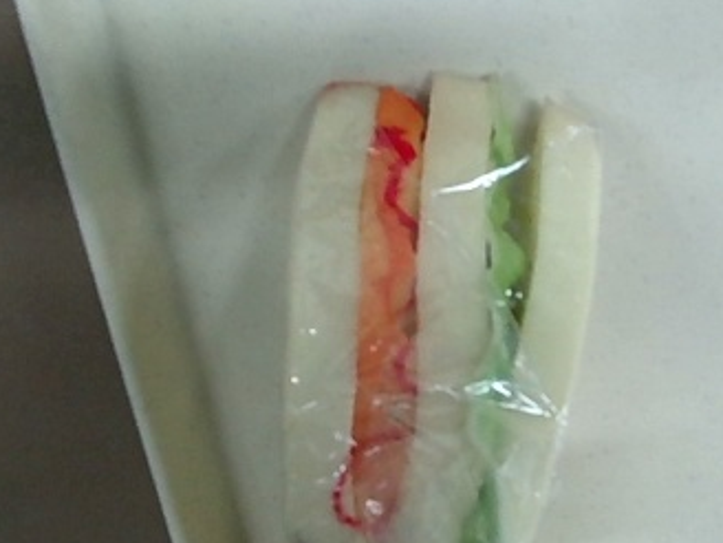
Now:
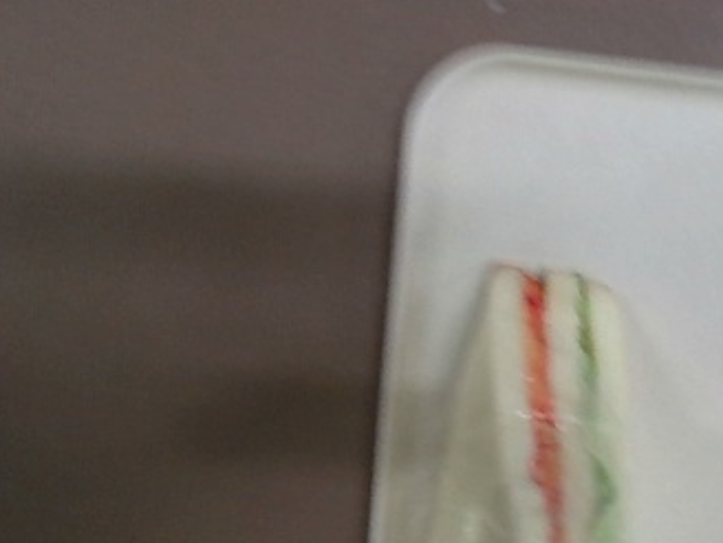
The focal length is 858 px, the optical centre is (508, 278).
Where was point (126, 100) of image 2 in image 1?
out of view
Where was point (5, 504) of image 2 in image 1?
out of view
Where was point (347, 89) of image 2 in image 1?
out of view
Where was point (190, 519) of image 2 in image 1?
out of view
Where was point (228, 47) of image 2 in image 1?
out of view
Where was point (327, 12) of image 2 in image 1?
out of view
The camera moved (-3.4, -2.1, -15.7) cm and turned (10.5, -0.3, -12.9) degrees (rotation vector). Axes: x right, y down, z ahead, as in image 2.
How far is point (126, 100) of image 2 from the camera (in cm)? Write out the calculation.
Match in image 1: out of view, so can't triangulate
Depth ≈ 31.4 cm
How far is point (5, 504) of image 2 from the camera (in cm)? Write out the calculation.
Match in image 1: out of view, so can't triangulate
Depth ≈ 33.4 cm
